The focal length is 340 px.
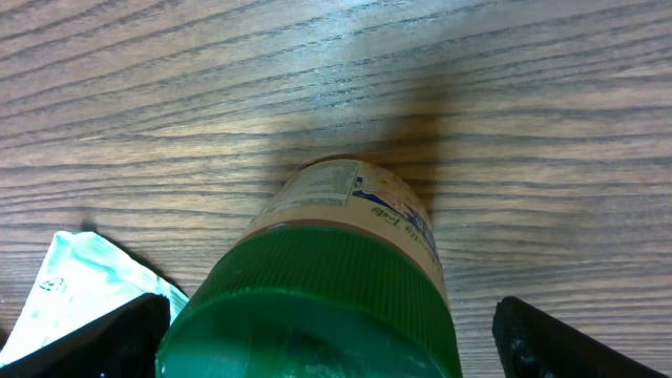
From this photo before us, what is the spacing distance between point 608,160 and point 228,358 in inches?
5.43

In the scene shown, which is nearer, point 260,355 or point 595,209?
point 260,355

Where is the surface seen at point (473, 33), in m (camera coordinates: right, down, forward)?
(0.047, -0.052, 0.114)

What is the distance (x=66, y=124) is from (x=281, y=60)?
105 mm

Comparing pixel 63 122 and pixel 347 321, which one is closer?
pixel 347 321

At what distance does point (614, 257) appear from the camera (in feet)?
0.43

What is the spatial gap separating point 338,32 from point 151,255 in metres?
0.14

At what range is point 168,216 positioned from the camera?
15.9cm

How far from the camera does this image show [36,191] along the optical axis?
0.17m

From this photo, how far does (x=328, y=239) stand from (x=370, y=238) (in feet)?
0.04

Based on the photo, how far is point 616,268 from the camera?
0.438ft

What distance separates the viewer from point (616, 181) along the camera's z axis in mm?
122

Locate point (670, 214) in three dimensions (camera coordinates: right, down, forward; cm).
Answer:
(12.3, 1.0, 12.4)

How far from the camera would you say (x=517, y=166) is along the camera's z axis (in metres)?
0.13

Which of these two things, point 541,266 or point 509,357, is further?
point 541,266

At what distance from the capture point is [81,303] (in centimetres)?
16.1

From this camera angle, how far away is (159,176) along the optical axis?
0.15 m

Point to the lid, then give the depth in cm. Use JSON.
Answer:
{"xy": [314, 309], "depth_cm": 6.5}
